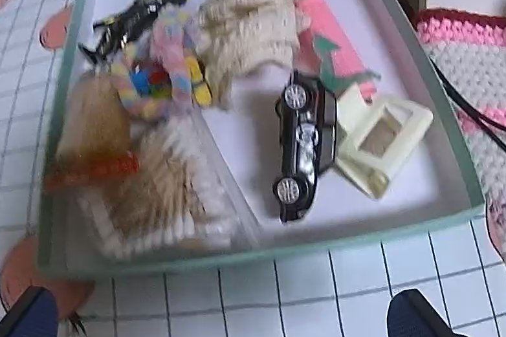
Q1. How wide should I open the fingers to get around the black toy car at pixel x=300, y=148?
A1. I'd say 2.7 centimetres.

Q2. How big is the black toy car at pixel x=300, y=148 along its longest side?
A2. Probably 6.8 centimetres.

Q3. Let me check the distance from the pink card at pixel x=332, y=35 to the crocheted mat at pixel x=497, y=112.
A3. Around 14.0 centimetres.

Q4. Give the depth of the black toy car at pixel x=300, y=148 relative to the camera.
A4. 18.1 centimetres.

